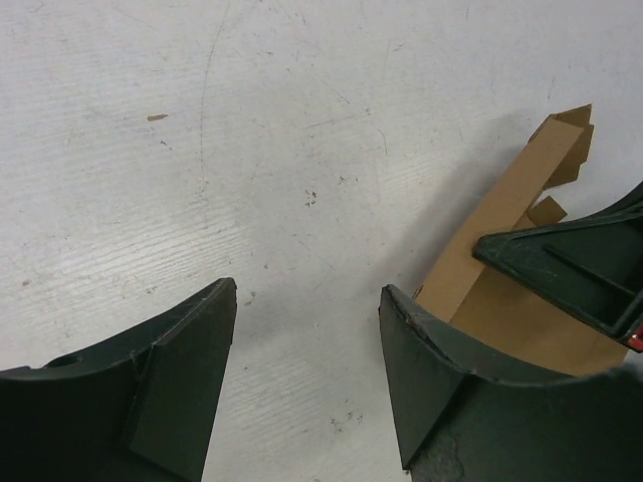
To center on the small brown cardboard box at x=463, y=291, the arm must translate right.
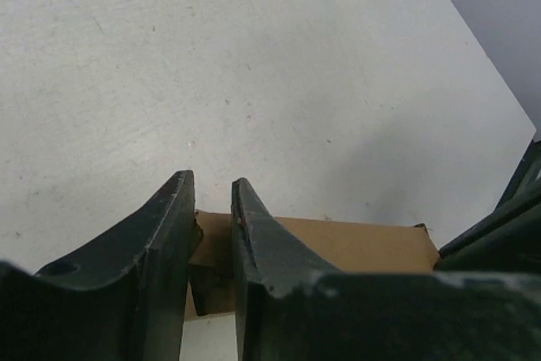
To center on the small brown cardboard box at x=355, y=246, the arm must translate right.
